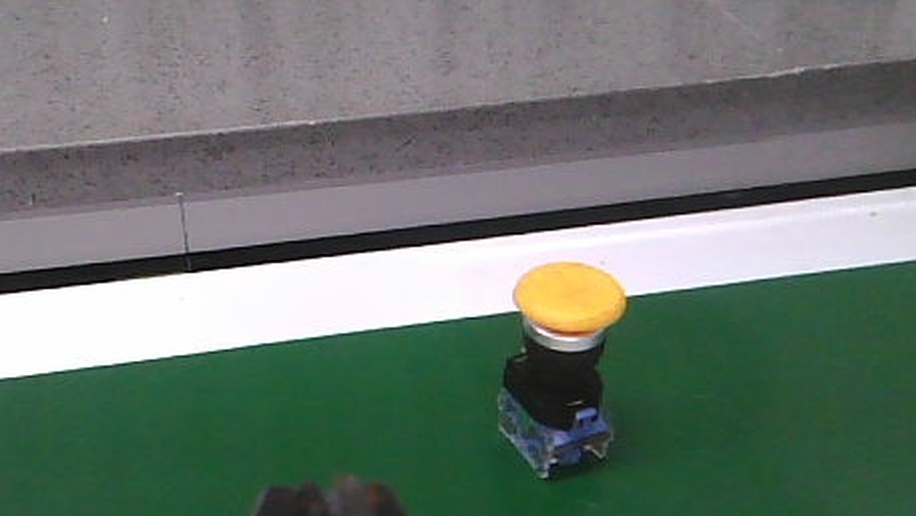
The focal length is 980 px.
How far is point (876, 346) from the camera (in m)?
0.427
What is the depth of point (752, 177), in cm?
64.3
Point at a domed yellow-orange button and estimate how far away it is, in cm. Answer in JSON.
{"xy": [565, 298], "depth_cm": 33.4}
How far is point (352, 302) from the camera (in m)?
0.585
